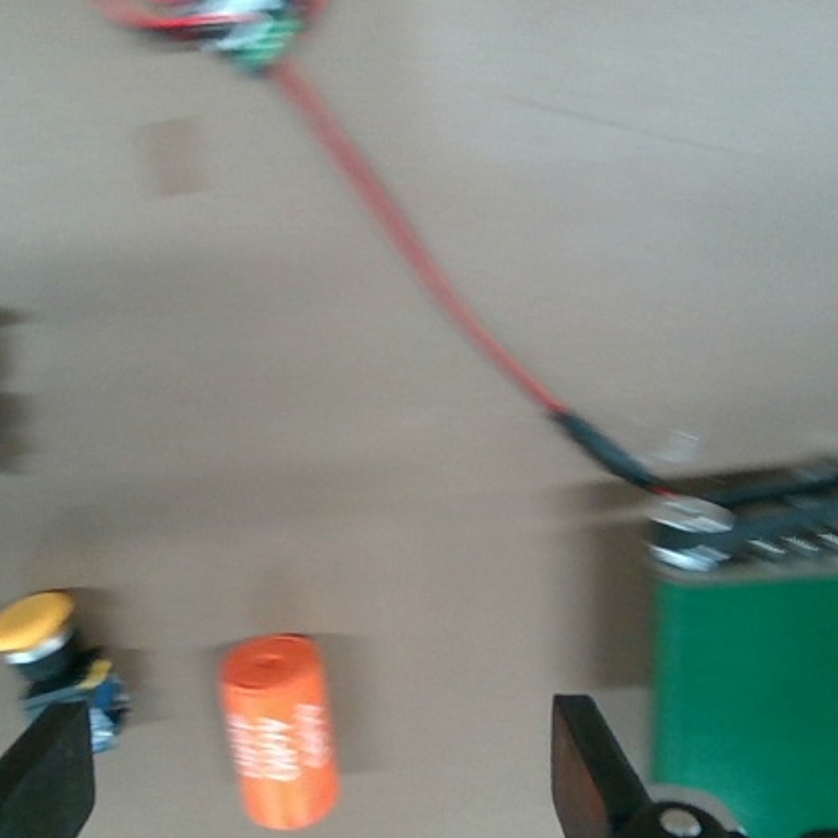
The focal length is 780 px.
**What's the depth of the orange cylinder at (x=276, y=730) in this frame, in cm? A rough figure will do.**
36

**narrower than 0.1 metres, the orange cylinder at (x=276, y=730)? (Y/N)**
Y

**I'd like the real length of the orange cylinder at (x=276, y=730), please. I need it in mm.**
92

